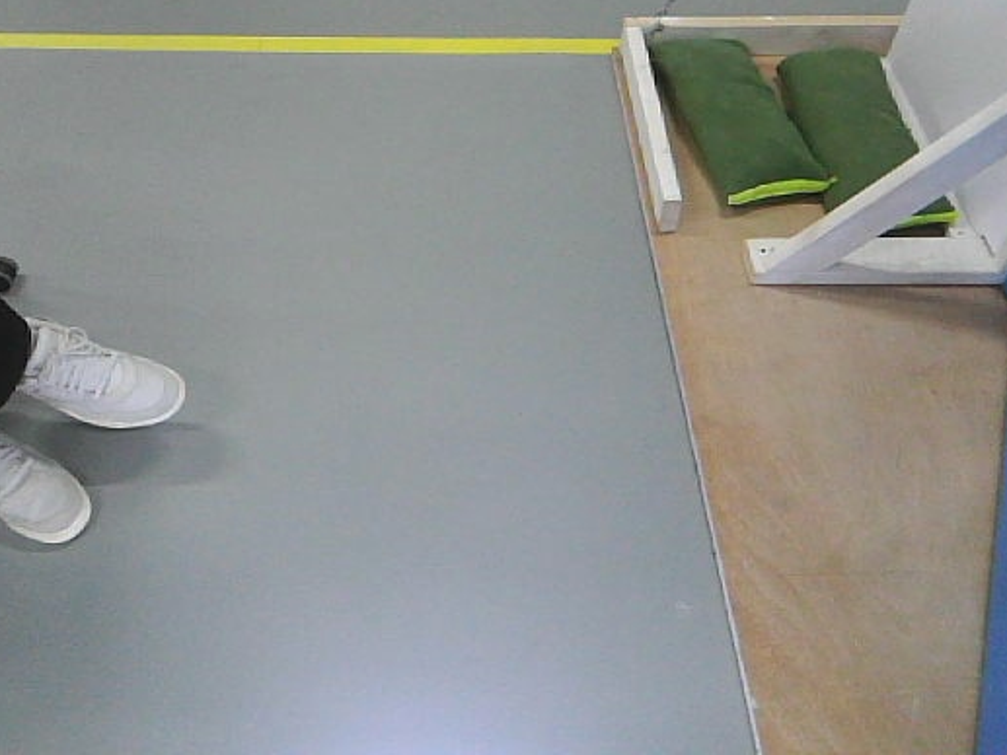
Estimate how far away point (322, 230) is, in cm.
176.5
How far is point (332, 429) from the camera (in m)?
1.497
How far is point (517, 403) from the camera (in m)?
1.516
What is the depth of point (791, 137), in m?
1.794
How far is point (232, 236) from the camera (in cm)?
175.8
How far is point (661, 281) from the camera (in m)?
1.645
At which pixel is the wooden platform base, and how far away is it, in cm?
(854, 429), 146.9 cm
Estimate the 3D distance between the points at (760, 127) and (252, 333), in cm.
99.6
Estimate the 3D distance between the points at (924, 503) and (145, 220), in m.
1.381
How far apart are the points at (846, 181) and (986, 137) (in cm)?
36.4
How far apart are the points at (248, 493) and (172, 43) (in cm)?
116.3
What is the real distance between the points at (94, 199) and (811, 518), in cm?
136.6
